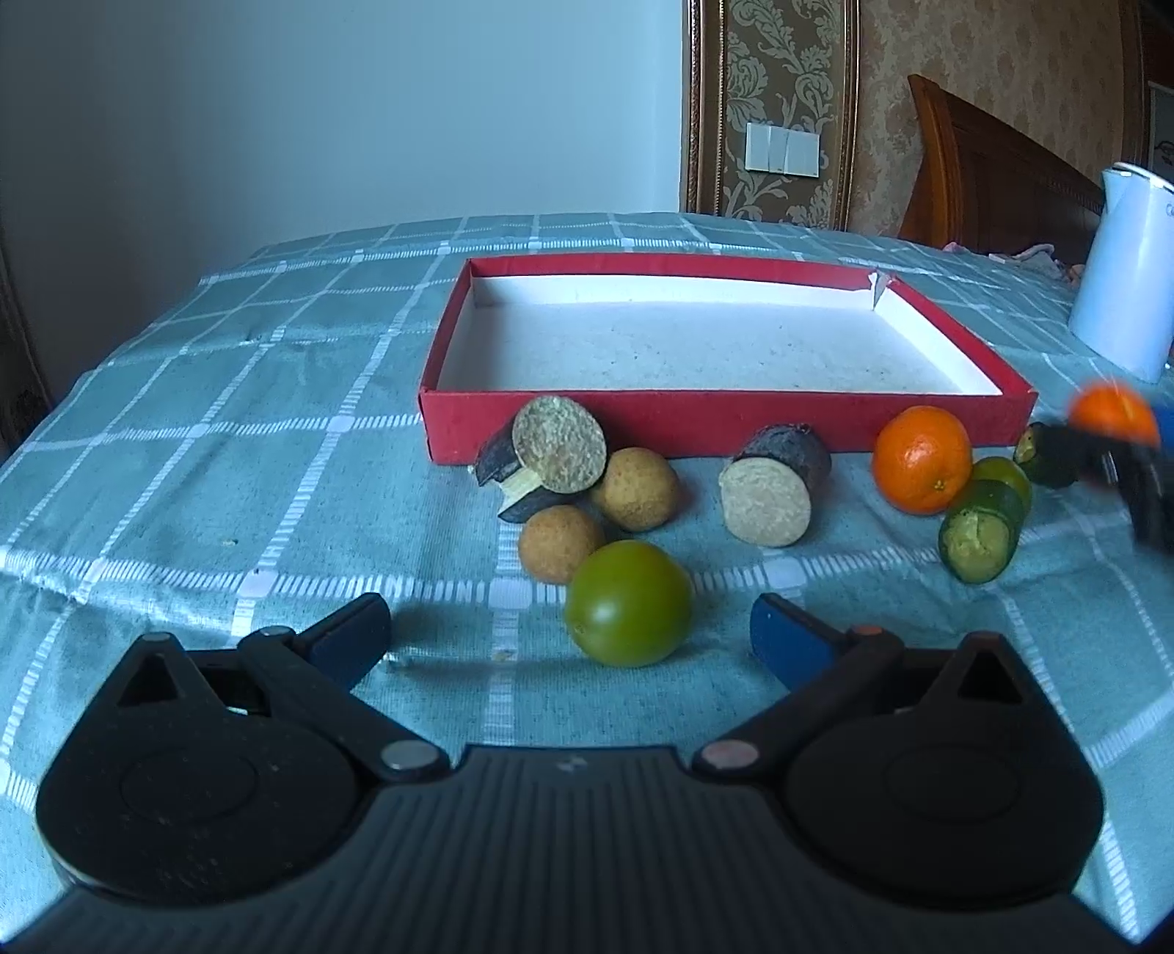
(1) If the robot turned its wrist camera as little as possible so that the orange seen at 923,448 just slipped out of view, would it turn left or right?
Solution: left
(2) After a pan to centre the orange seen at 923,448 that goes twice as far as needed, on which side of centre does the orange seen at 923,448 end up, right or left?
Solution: left
